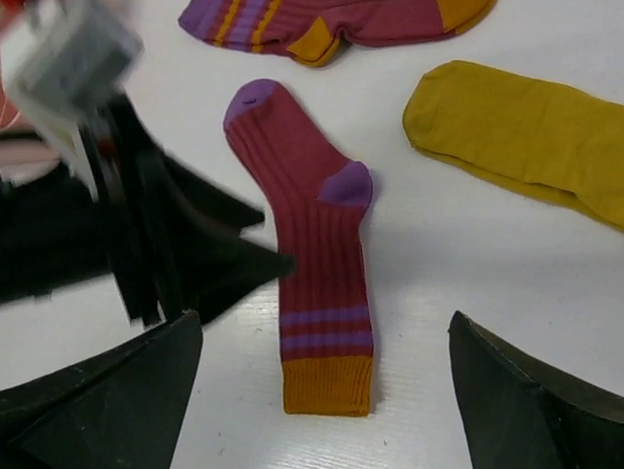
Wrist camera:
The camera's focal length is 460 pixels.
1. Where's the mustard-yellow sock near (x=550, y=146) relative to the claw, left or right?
right
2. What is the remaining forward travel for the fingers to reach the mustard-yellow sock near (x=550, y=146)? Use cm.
19.9
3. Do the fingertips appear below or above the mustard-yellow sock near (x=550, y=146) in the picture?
below
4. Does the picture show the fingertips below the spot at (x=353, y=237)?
yes
